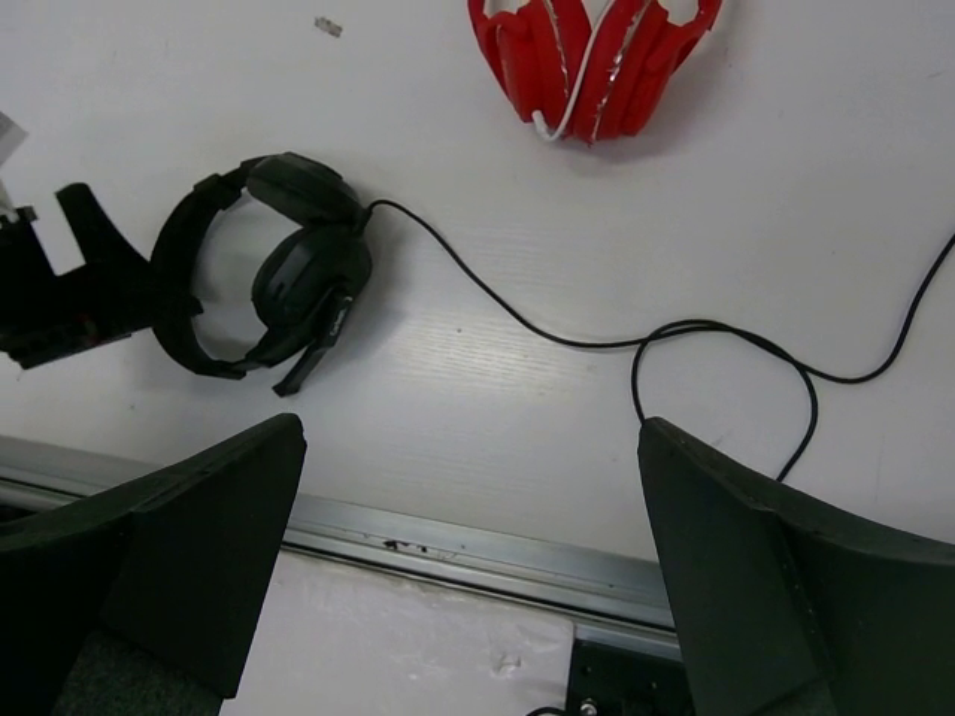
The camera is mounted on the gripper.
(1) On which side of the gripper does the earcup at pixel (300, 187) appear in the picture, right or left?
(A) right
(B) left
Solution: (B) left
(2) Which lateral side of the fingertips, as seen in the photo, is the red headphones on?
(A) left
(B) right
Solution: (B) right
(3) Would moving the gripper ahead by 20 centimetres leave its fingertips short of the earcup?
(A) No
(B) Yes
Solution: (B) Yes
